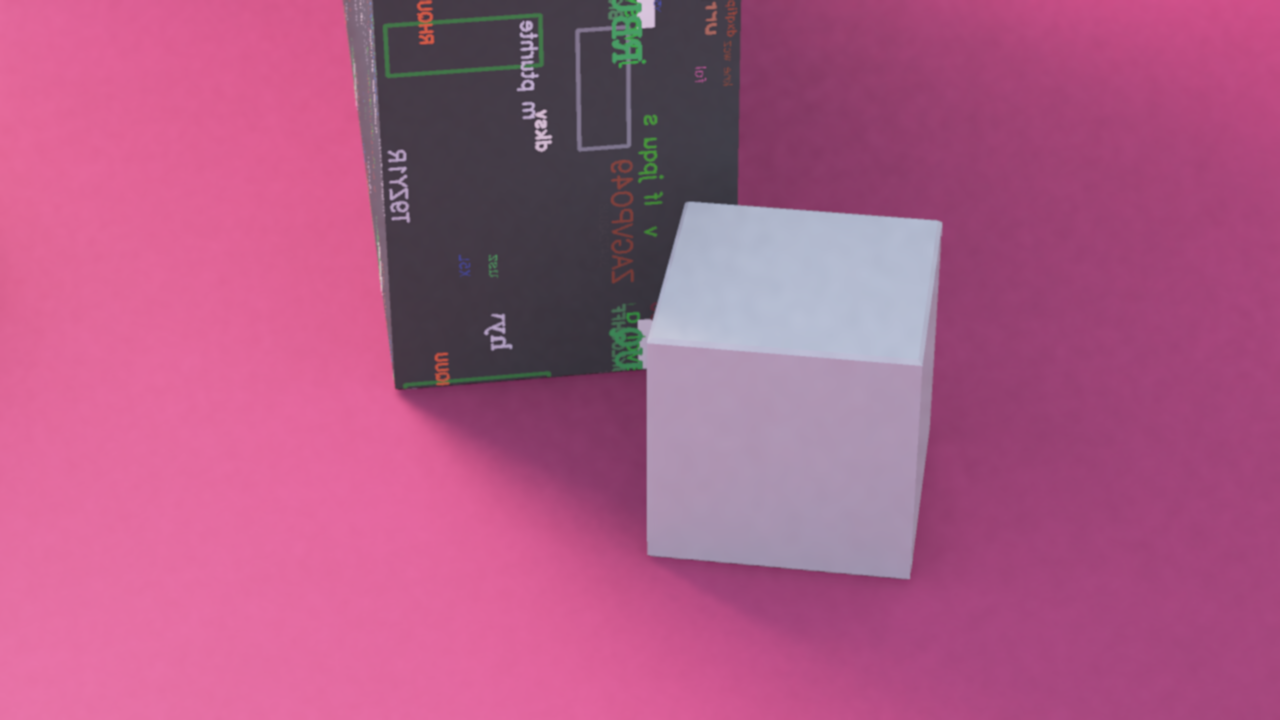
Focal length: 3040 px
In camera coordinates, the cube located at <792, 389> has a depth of 401 mm.
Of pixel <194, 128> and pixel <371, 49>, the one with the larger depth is pixel <194, 128>.
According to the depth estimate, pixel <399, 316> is 446 mm from the camera.
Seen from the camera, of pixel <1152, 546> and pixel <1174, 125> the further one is pixel <1174, 125>.
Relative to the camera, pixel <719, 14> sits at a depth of 426 mm.
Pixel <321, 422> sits 448 mm from the camera.
